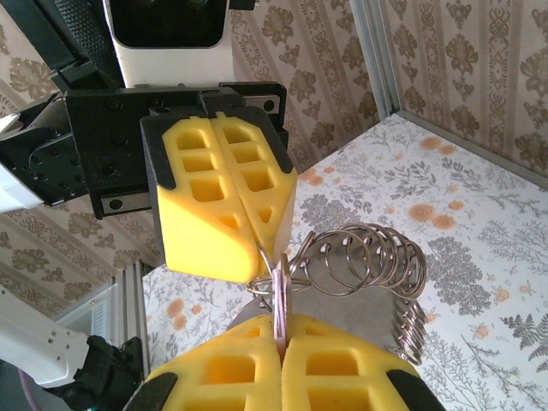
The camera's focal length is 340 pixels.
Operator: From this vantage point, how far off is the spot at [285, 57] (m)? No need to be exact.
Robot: 0.69 meters
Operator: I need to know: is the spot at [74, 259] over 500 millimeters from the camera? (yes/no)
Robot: Yes
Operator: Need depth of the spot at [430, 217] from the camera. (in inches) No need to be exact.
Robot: 22 inches
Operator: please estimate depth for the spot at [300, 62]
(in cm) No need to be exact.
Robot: 71 centimeters
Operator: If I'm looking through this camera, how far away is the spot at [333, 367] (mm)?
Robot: 72 millimeters
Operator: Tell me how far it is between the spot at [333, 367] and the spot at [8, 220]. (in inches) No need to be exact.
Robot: 32 inches
